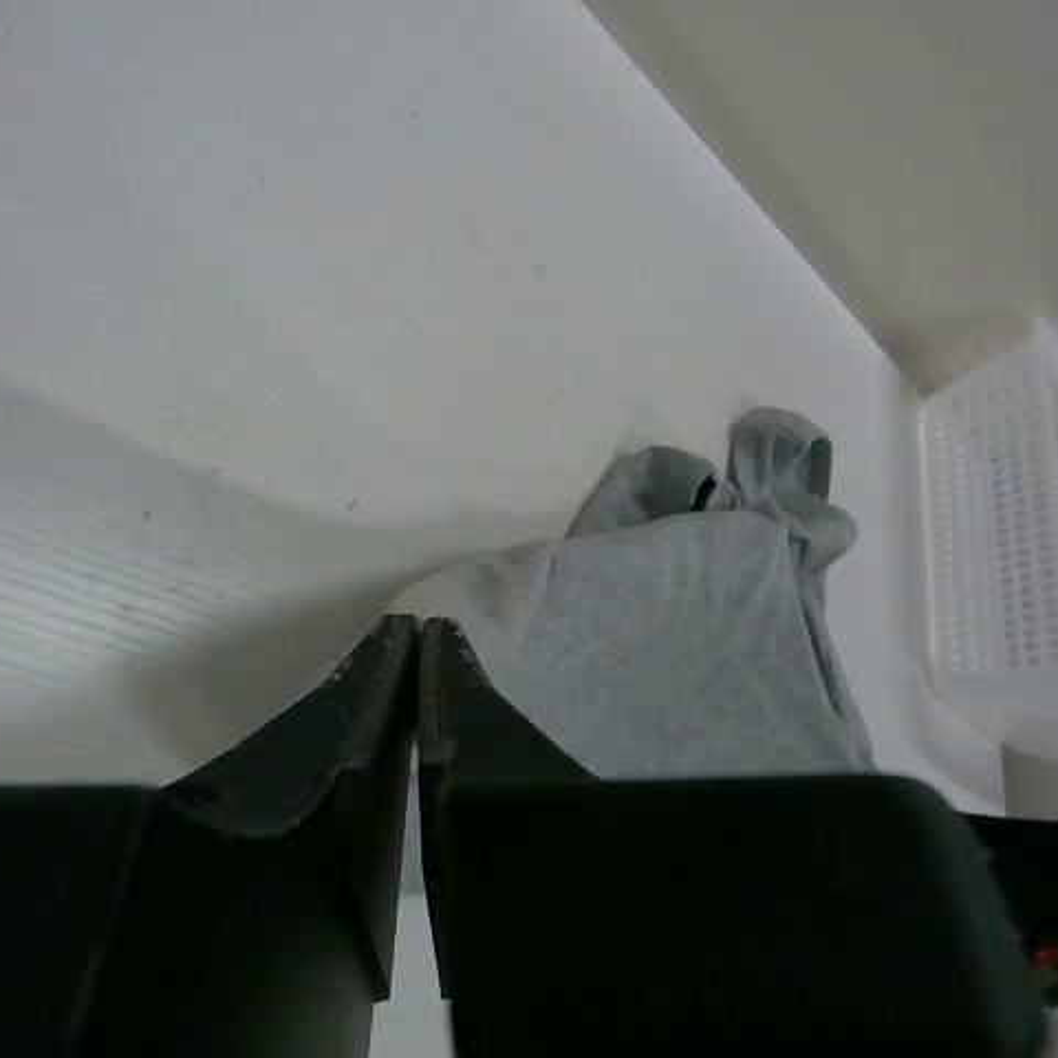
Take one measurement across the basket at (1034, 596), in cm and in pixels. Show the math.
True span: about 32.7 cm
Opposite edges: (992, 361), (1056, 759)
Span in the image = sqrt((1056 - 992)^2 + (759 - 361)^2) = 403 px
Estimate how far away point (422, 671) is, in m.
0.116
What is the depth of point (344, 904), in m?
0.071
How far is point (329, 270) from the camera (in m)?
0.327
